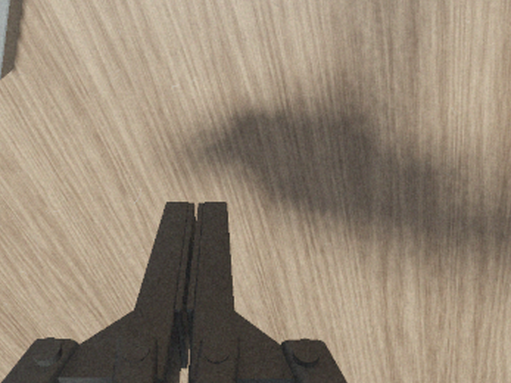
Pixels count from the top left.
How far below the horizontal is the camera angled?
50 degrees.
